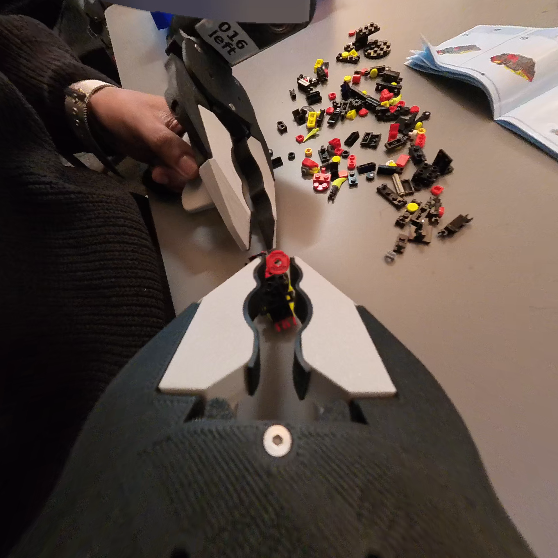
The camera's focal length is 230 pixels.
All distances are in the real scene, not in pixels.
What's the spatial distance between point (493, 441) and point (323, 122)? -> I'd say 0.306m.
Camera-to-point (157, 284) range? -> Maybe 0.178m.
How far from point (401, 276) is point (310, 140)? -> About 0.175m.
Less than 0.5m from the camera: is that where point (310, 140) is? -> Yes
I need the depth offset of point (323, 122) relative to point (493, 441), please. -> Roughly 0.125m farther from the camera.
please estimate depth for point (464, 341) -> Roughly 0.158m from the viewpoint.
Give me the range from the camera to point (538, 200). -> Roughly 0.186m from the viewpoint.
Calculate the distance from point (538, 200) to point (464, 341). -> Looks like 0.135m.
